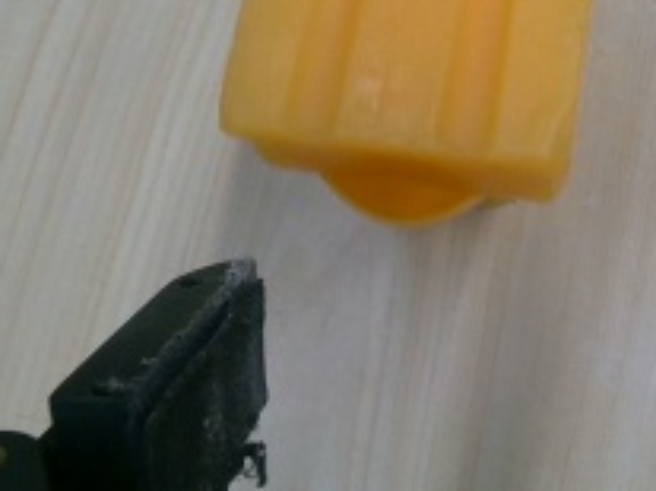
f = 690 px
<question>Guess how far the surface at x=486, y=467 is from the lens.</question>
<answer>19.2 centimetres from the camera.</answer>
<question>Estimate how far from the lens the surface at x=432, y=163 is.</question>
<answer>Roughly 13.2 centimetres from the viewpoint.</answer>
<question>Estimate how far the surface at x=407, y=169 lies from the surface at x=457, y=296 in the physical scene.</question>
<answer>I get 7.5 centimetres.</answer>
<question>How far from the camera would you say the surface at x=457, y=296 is?</question>
<answer>The camera is 20.4 centimetres from the surface at x=457, y=296.</answer>
<question>Let me know the depth of the surface at x=407, y=169.</question>
<answer>Looks like 13.9 centimetres.</answer>
